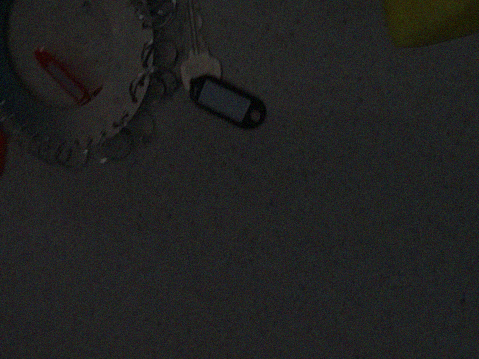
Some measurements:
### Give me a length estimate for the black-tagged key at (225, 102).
4.9 centimetres

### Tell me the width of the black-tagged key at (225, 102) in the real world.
2.0 centimetres

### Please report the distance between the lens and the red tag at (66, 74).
28.9 centimetres

